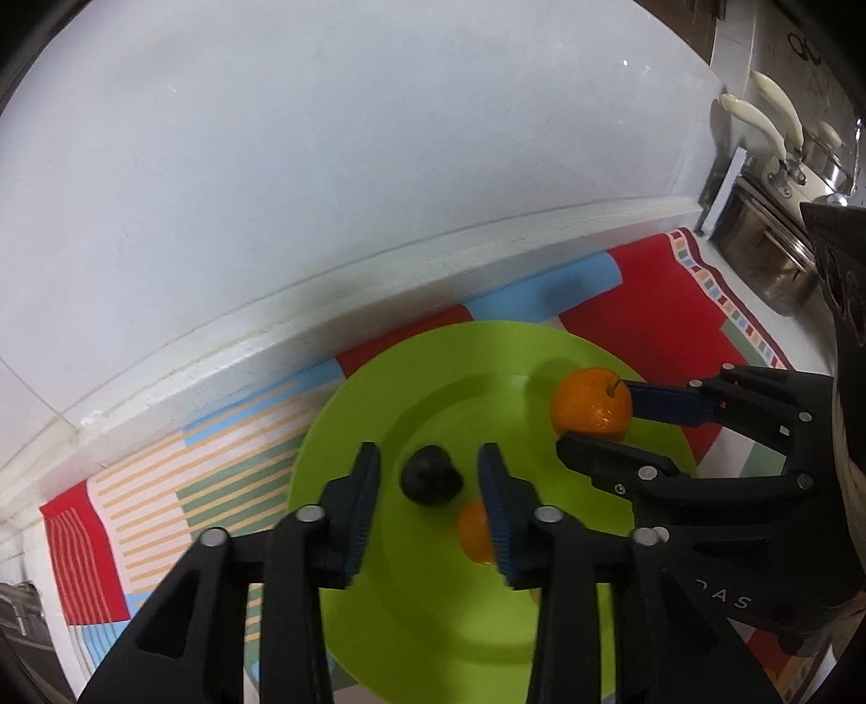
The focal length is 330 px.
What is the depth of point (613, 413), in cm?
13.0
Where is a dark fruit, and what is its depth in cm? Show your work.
Location: (430, 476)
Endpoints: (413, 453), (444, 504)
Size in pixels = √((444 - 413)² + (504 - 453)²) = 60 px
True size ≈ 2.7 cm
Depth = focal length · true size / size in pixels = 330 · 2.7 / 60 = 14.9 cm
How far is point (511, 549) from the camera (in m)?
0.068
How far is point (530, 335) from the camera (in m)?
0.191
